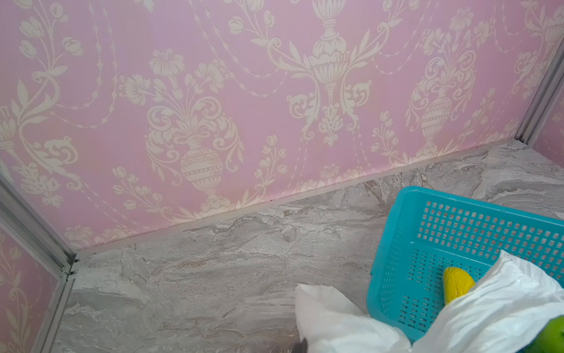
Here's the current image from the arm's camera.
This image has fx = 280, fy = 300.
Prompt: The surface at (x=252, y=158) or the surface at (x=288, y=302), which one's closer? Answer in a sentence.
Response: Between the surface at (x=288, y=302) and the surface at (x=252, y=158), the one that comes first in depth is the surface at (x=288, y=302).

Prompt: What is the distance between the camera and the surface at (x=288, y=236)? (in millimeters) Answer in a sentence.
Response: The camera sees the surface at (x=288, y=236) at a depth of 587 mm.

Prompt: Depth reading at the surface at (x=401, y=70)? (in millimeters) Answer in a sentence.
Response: From the viewpoint of this photo, the surface at (x=401, y=70) is 594 mm away.

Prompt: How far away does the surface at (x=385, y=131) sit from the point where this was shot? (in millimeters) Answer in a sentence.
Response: Looking through the camera, the surface at (x=385, y=131) is about 672 mm away.

